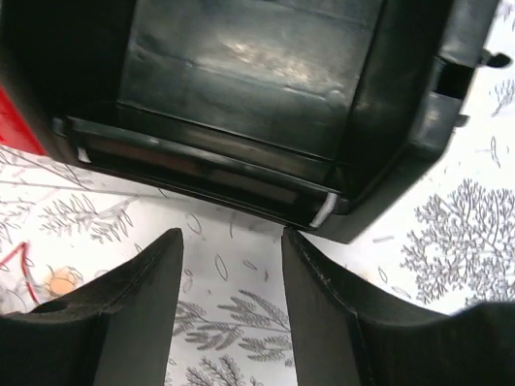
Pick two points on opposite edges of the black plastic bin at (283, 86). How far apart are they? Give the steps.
Real span ≈ 12.0 cm
Edge pixels: (12, 96), (464, 96)
Span in pixels = 464 - 12 = 452 px
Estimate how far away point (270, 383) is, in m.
0.189
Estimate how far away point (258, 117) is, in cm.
16.2
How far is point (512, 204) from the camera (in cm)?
16.0
